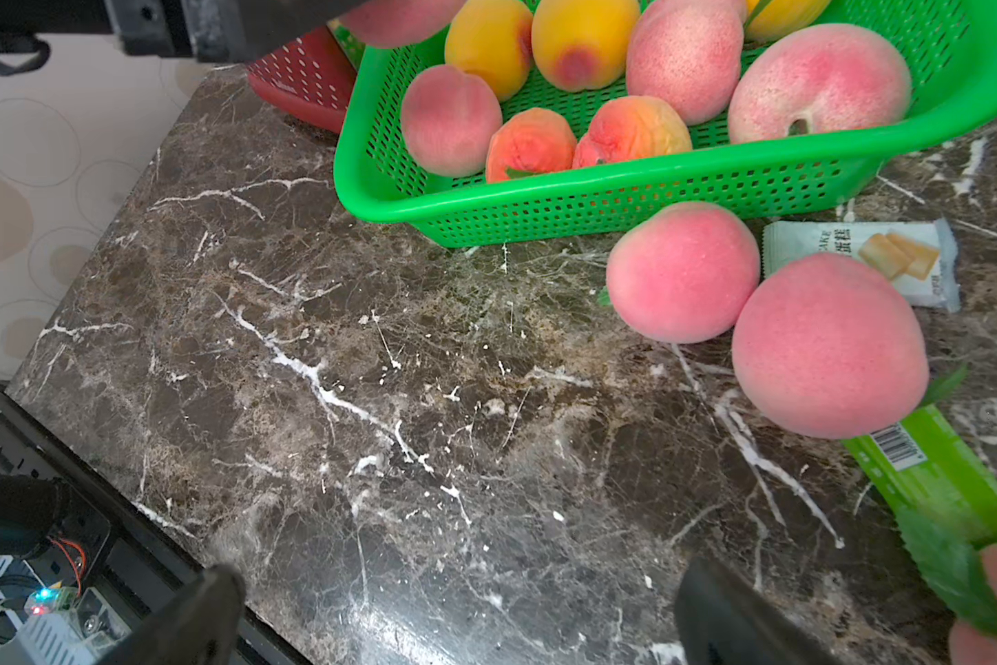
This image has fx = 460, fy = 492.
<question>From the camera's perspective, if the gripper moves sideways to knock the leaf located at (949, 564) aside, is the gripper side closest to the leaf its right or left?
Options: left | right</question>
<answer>right</answer>
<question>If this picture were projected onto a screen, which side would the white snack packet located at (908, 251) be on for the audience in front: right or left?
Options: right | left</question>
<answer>right</answer>
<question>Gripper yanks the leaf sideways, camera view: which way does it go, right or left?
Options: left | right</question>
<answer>left</answer>
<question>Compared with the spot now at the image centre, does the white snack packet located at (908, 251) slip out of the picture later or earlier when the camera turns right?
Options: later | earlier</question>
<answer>later</answer>
